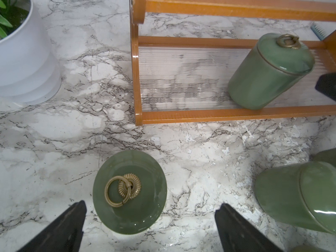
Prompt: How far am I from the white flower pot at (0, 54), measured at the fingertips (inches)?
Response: Roughly 8 inches.

